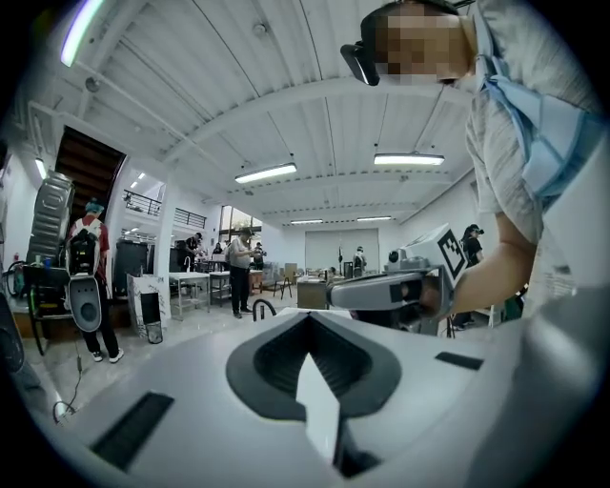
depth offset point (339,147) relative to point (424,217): -1.71 meters.
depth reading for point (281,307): 3.31 meters.
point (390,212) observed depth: 4.40 meters.
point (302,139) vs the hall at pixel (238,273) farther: The hall at pixel (238,273).
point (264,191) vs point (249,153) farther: Point (264,191).
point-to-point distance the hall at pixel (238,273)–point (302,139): 2.54 meters.
